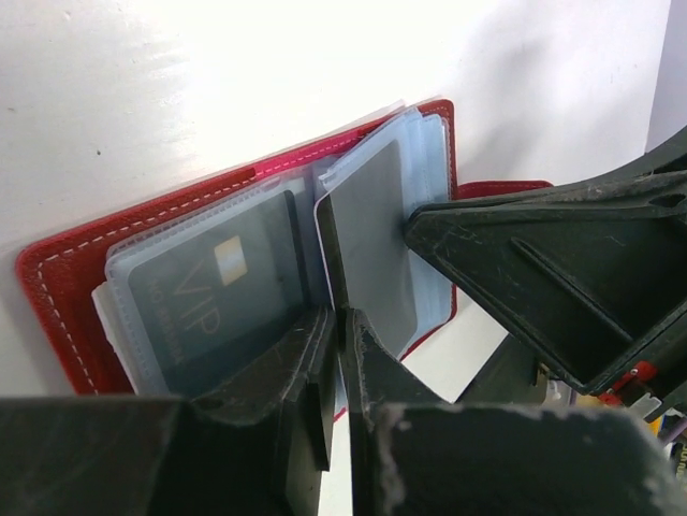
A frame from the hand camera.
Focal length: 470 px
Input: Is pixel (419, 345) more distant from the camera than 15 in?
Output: nope
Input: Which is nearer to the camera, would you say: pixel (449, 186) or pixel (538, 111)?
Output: pixel (449, 186)
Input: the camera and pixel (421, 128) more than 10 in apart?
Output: nope
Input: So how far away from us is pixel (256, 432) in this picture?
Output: roughly 1.8 in
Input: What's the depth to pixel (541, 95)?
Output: roughly 10.5 in
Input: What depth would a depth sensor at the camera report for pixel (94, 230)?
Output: roughly 3.7 in
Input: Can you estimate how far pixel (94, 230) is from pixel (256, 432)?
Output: roughly 2.7 in
